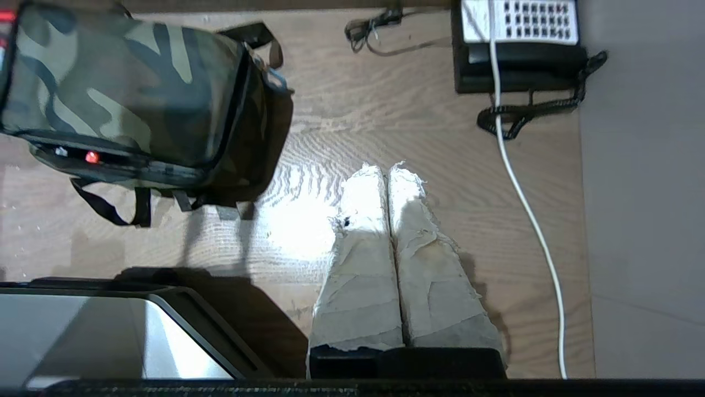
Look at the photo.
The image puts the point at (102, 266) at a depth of 0.632 meters.
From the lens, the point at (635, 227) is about 0.507 meters away.
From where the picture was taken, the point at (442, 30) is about 0.652 meters away.
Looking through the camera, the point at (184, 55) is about 0.466 meters away.
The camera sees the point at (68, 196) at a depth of 0.645 meters.
